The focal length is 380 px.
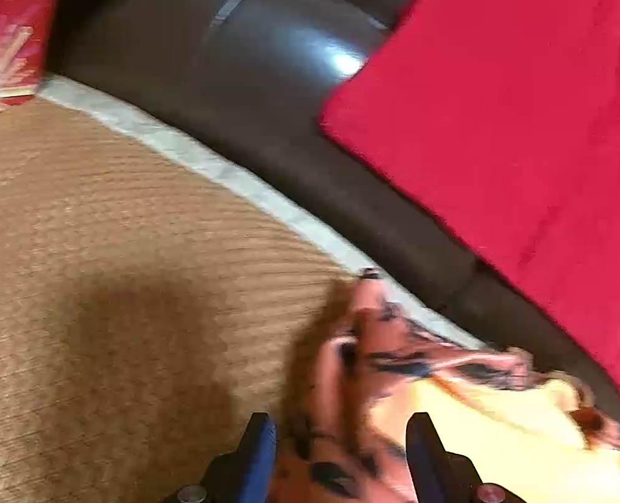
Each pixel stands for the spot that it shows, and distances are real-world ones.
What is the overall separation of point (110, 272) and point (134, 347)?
0.045 metres

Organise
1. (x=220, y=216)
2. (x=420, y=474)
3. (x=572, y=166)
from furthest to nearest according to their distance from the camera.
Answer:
1. (x=572, y=166)
2. (x=220, y=216)
3. (x=420, y=474)

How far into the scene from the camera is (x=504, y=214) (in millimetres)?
359

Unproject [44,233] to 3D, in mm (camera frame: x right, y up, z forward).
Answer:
(-146, 17, 174)

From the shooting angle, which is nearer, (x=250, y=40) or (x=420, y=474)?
(x=420, y=474)

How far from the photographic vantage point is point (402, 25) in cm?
31.0

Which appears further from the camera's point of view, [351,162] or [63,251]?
[351,162]

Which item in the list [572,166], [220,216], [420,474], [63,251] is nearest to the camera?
[420,474]

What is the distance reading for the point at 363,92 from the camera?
1.074ft

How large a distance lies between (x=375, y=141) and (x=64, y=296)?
28.0 centimetres

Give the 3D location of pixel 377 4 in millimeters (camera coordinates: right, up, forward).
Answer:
(61, 255, 324)

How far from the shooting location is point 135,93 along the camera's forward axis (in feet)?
1.056

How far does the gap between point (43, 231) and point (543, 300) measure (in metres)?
0.467

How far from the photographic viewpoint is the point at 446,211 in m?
0.357

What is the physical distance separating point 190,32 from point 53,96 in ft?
0.449

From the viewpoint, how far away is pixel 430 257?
377mm

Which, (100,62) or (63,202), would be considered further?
(100,62)

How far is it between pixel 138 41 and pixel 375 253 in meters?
0.323

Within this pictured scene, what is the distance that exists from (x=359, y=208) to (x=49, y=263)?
27.1 centimetres

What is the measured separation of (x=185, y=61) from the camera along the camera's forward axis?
318 millimetres

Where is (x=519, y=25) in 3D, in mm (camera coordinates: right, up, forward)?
(209, 252, 307)

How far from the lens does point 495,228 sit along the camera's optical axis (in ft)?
1.192

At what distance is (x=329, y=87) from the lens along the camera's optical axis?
327mm
